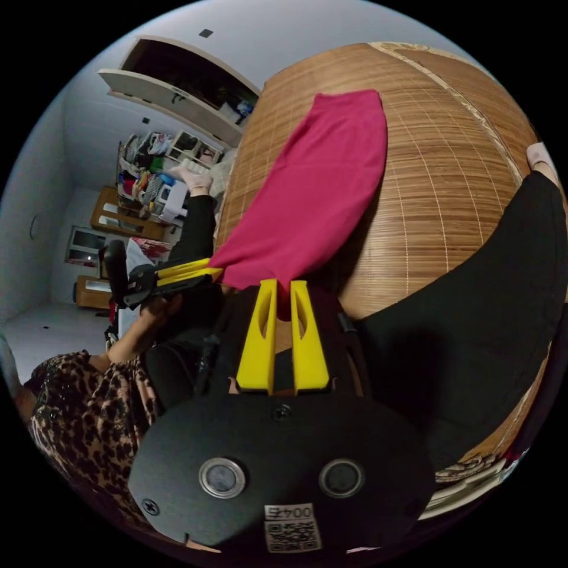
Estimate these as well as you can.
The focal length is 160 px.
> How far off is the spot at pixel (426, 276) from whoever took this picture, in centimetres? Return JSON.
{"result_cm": 21.6}
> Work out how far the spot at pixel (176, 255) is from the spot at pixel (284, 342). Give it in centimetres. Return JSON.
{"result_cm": 52.7}
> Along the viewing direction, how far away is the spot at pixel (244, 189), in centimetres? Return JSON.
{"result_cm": 53.8}
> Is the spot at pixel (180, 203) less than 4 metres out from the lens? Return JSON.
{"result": true}
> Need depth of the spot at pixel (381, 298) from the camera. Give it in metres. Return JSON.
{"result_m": 0.261}
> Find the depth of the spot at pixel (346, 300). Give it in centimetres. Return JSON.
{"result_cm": 29.9}
